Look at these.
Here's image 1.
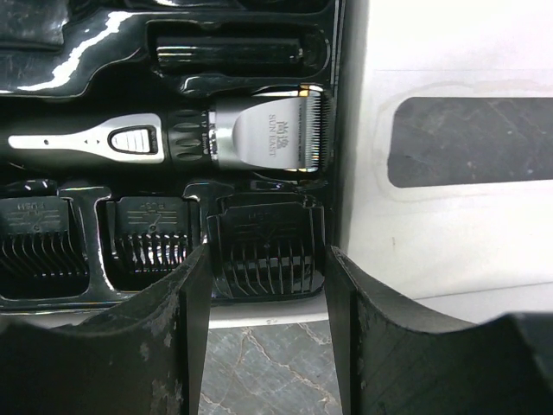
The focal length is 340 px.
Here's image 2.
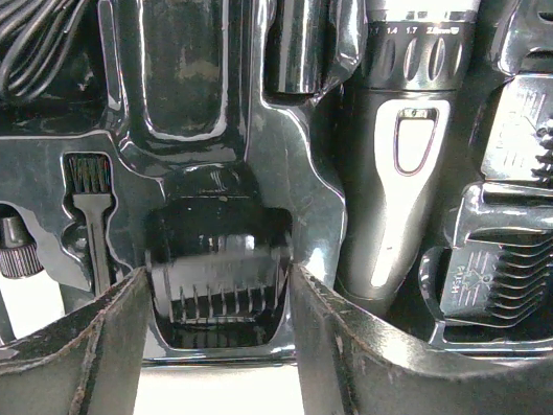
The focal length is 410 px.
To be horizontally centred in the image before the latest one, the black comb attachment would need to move right.
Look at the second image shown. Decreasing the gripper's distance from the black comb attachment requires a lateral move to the right.
